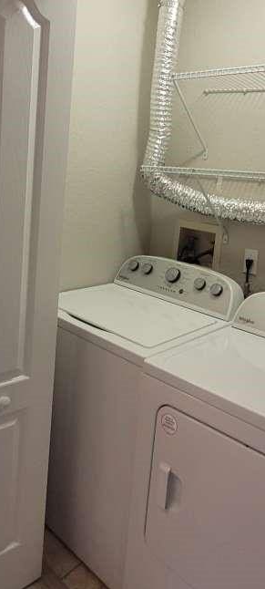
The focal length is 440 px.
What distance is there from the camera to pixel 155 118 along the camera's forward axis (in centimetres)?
204

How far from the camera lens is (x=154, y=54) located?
81.8 inches

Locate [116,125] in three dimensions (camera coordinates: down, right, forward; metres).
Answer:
(-0.82, -0.08, 2.05)

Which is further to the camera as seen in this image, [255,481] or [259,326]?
[259,326]

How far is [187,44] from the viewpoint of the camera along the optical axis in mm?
2155

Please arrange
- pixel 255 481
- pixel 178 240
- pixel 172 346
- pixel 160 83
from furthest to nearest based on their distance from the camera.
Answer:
pixel 178 240, pixel 160 83, pixel 172 346, pixel 255 481

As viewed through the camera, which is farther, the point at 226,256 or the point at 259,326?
the point at 226,256

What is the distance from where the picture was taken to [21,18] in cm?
111

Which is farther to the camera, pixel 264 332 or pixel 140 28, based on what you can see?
pixel 140 28

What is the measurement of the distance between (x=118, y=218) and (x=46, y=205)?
0.91 meters

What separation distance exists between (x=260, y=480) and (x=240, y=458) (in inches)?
2.5

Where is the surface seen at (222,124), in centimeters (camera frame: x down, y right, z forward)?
(-83, 44, 206)

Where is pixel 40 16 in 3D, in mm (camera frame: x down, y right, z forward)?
(-760, -252, 1145)

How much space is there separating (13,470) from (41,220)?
82 cm

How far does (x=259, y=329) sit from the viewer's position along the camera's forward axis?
1.68 meters

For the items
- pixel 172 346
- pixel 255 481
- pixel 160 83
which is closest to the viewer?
pixel 255 481

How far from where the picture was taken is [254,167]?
1990mm

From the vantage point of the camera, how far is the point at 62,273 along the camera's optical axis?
2.01 meters

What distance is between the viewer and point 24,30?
1126 mm

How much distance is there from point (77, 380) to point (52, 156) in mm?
805

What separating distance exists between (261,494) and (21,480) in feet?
2.71

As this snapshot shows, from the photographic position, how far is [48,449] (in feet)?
5.31

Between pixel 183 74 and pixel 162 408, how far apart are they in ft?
4.85
